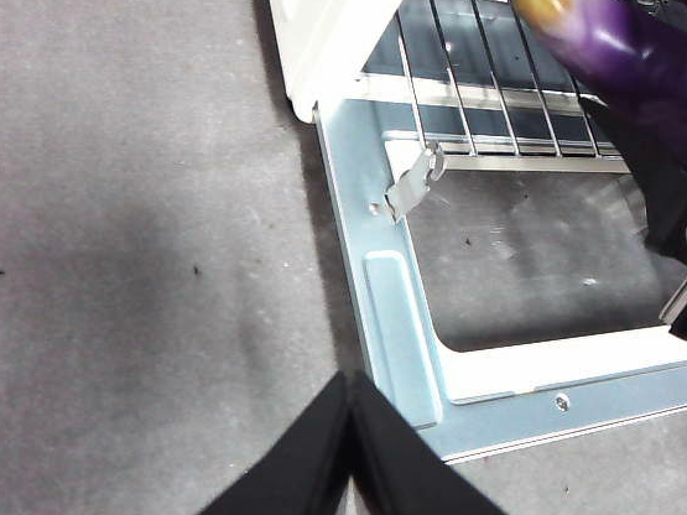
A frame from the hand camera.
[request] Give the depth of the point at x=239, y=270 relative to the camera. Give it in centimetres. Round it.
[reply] About 26 cm
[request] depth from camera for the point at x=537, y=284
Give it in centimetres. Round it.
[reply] About 32 cm
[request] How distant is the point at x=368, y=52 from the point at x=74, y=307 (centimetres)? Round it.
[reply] About 16 cm
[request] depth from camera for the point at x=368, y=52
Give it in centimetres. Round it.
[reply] About 24 cm
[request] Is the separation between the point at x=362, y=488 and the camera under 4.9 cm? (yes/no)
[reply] No
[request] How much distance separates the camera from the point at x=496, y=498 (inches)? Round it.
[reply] About 10 in
